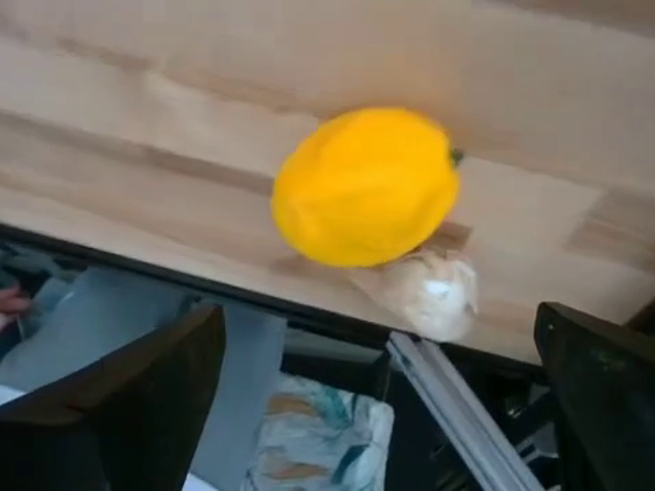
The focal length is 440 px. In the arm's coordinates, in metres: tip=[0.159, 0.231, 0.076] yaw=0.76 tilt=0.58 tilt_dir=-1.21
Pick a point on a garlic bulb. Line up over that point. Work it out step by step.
Garlic bulb: pixel (434, 292)
Going straight down, the gripper lands at: (421, 186)
Gap right in the image ≈ 0.013 m
Gap up in the image ≈ -0.058 m
Image right, in the arm's axes = (cos(yaw), sin(yaw)) = (cos(0.76), sin(0.76)) = (0.725, 0.689)
Image up, in the arm's axes = (-sin(yaw), cos(yaw)) = (-0.689, 0.725)
Move = gap right · image right + gap up · image up = 0.013 · (0.725, 0.689) + (-0.058) · (-0.689, 0.725) = (0.049, -0.033) m
Goal = tip + move = (0.159, 0.231) + (0.049, -0.033) = (0.208, 0.198) m
Length of the move = √(0.049² + (-0.033)²) = 0.059 m
Already lined up (within 0.02 m)? 0.059 ≥ 0.02, so no
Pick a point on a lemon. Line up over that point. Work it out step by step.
Lemon: pixel (366, 187)
Going straight down, the gripper lands at: (421, 186)
Gap right in the image ≈ -0.016 m
Gap up in the image ≈ 0.000 m
Image right, in the arm's axes = (cos(yaw), sin(yaw)) = (cos(0.76), sin(0.76)) = (0.725, 0.689)
Image up, in the arm's axes = (-sin(yaw), cos(yaw)) = (-0.689, 0.725)
Move = gap right · image right + gap up · image up = -0.016 · (0.725, 0.689) + 0.000 · (-0.689, 0.725) = (-0.012, -0.011) m
Goal = tip + move = (0.159, 0.231) + (-0.012, -0.011) = (0.147, 0.220) m
Length of the move = √((-0.012)² + (-0.011)²) = 0.016 m
Already lined up (within 0.02 m)? 0.016 < 0.02, so yes
